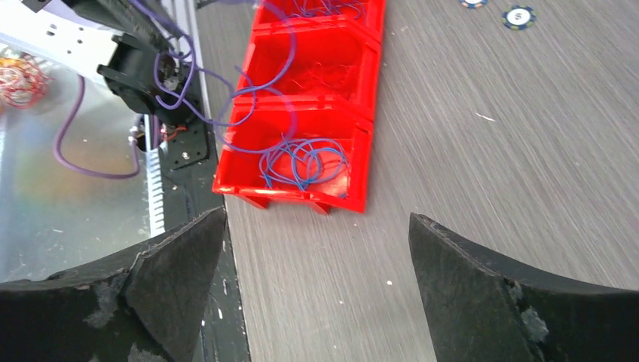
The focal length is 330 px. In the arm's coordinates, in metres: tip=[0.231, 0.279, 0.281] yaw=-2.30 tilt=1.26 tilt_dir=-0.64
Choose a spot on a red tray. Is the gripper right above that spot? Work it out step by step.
Red tray: pixel (364, 110)
Spot straight below the gripper: (374, 274)
Error right in the picture ~ 0.003 m
Error up in the picture ~ 0.197 m
Picture right, in the arm's axes = (cos(yaw), sin(yaw)) = (cos(-2.30), sin(-2.30)) = (-0.666, -0.746)
Picture up, in the arm's axes = (-sin(yaw), cos(yaw)) = (0.746, -0.666)
Move = error right * picture right + error up * picture up = 0.003 * (-0.666, -0.746) + 0.197 * (0.746, -0.666) = (0.145, -0.133) m
Goal = tip + move = (0.231, 0.279) + (0.145, -0.133) = (0.376, 0.146) m
Length of the move = sqrt(0.145**2 + (-0.133)**2) = 0.197 m
Lined up (within 0.02 m)? 0.197 >= 0.02, so no
